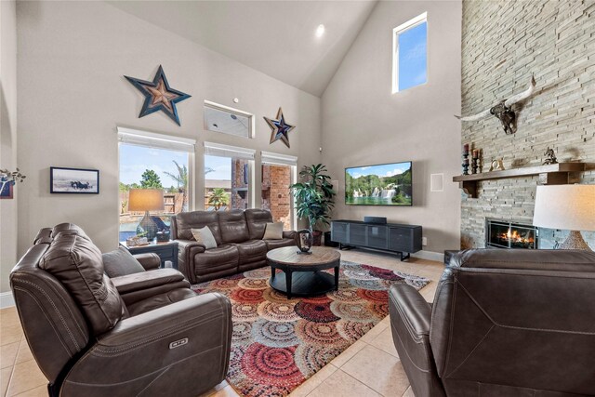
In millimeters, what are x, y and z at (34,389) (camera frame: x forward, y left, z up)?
(1528, 1643, -1192)

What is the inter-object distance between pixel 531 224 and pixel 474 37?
3018mm

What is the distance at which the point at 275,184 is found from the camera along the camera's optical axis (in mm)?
5812

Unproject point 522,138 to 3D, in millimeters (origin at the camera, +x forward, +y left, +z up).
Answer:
(2998, -2767, 730)

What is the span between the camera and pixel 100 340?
108 cm

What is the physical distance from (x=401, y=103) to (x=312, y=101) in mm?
2304

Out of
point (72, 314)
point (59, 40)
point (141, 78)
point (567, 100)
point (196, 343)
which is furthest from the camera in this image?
point (141, 78)

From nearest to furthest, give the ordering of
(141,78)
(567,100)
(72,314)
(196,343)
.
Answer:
(72,314) → (196,343) → (567,100) → (141,78)

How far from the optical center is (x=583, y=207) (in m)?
1.71

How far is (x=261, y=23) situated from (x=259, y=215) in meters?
3.48

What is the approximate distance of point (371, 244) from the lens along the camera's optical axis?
484cm

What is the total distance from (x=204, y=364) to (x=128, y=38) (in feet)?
14.5

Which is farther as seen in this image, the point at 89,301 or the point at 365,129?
the point at 365,129

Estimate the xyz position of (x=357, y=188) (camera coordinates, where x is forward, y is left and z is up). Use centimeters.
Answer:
(561, -138, 23)

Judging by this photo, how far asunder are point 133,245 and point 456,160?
5.25 metres

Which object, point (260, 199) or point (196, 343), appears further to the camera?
point (260, 199)

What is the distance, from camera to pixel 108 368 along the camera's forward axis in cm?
108

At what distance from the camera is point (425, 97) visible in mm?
4684

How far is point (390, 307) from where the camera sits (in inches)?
65.9

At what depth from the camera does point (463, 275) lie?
90 centimetres

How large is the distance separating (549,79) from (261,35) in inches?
169

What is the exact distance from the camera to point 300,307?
8.43 ft

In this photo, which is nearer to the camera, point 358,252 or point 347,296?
point 347,296
